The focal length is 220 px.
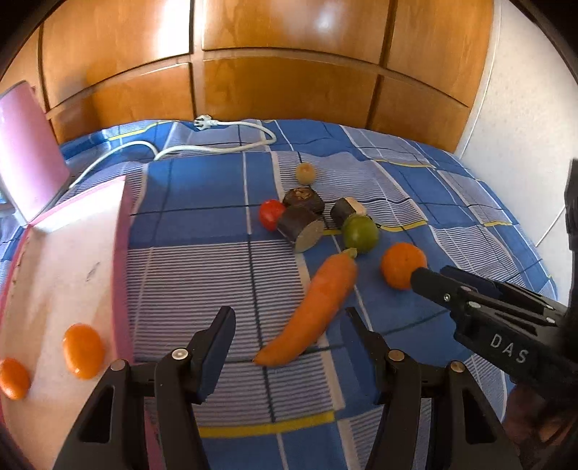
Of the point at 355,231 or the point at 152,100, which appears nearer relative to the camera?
the point at 355,231

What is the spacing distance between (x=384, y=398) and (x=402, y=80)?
1.932 feet

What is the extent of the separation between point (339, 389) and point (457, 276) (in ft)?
0.414

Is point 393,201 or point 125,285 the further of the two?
point 393,201

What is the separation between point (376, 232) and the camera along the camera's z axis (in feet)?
0.615

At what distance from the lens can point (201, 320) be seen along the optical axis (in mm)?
143

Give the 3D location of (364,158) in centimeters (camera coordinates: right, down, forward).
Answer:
(12.8, -15.4, 32.8)

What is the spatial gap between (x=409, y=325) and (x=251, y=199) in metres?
0.198

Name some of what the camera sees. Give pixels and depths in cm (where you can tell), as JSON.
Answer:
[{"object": "white wall", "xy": [523, 126]}, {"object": "pink-rimmed tray", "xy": [119, 274], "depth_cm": 13.4}, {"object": "carrot", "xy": [310, 310], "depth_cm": 13.7}, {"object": "small tomato", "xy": [271, 213], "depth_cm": 19.5}]

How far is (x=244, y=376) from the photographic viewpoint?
12.1 centimetres

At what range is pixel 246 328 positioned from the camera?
14.3 cm

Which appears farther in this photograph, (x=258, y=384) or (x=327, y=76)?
(x=327, y=76)

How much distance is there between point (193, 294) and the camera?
156 millimetres

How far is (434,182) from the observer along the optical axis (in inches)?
12.53

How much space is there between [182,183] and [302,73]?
0.325 meters

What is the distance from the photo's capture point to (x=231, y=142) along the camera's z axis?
1.006 ft

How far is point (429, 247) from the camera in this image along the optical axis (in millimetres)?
210

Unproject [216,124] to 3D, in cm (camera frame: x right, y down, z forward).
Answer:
(-13.5, -24.4, 36.0)
